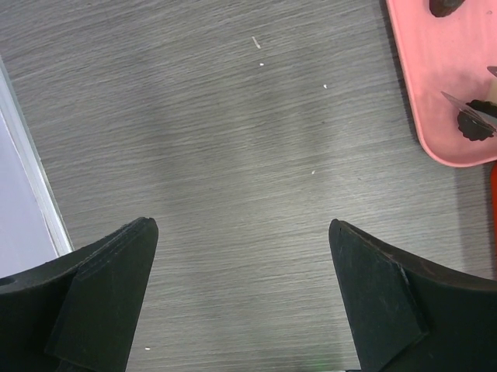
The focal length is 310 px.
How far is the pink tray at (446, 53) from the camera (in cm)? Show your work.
Real size ≈ 10.7 cm
Edges: (441, 18), (441, 162)
Apparent size = 162 - 18 = 144 px
Distance = focal length × real size / apparent size = 310 × 10.7 / 144 = 23.0 cm
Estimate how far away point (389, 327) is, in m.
0.089
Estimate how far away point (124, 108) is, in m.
0.282
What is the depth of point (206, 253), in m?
0.307
